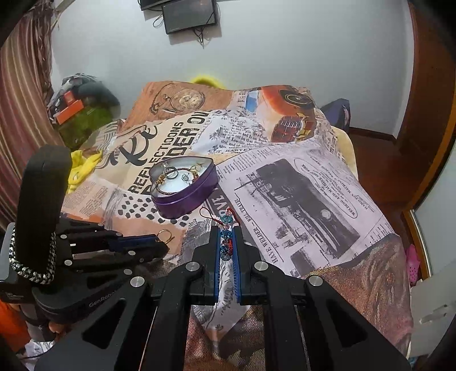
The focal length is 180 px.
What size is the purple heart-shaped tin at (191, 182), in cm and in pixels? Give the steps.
Physical size ≈ 9.7 cm
Endpoints: (150, 195), (218, 175)
Size in pixels = sqrt((218 - 150)^2 + (195 - 175)^2) = 71 px
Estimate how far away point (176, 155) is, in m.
0.318
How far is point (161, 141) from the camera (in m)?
0.359
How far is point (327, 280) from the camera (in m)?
0.124
